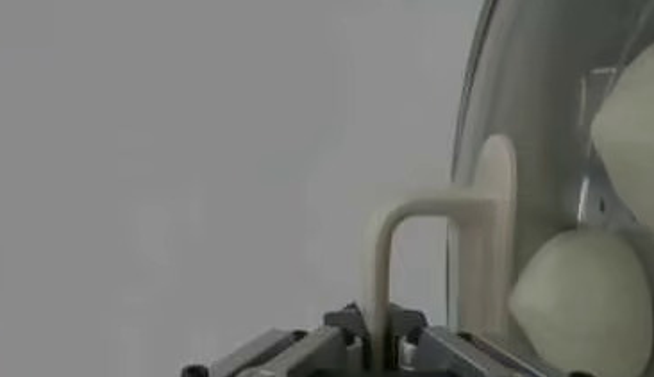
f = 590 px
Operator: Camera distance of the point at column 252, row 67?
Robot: 47.4 centimeters
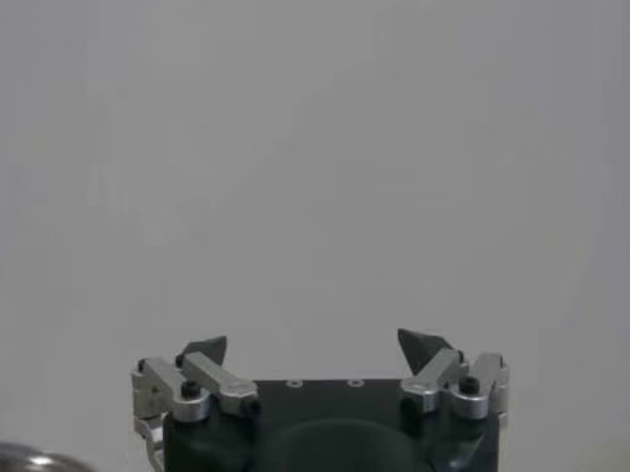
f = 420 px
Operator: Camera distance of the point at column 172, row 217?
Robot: 67.0 centimeters
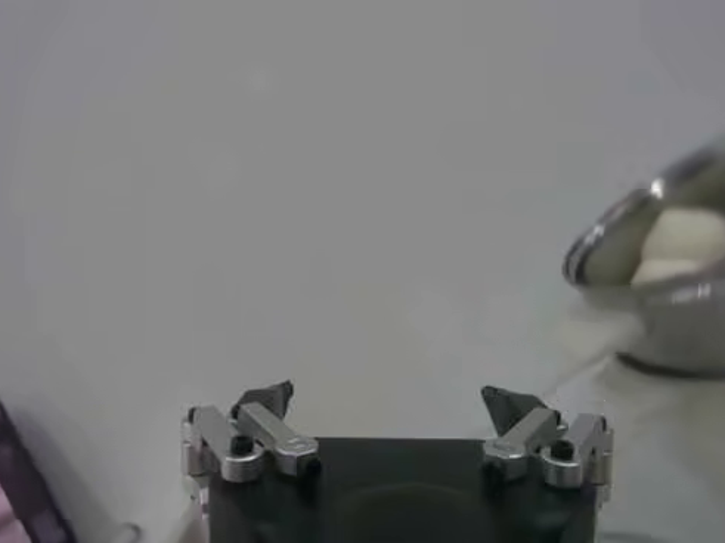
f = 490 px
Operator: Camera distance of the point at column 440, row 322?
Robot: 69.1 centimeters
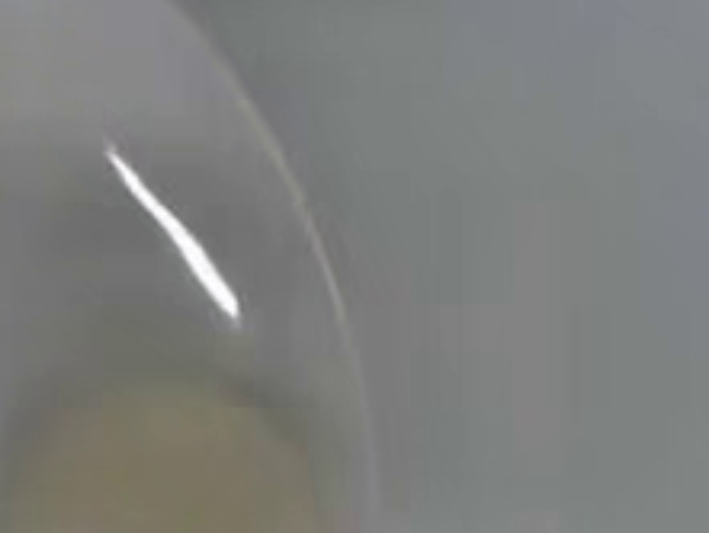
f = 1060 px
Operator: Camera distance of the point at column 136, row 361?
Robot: 24.7 centimeters
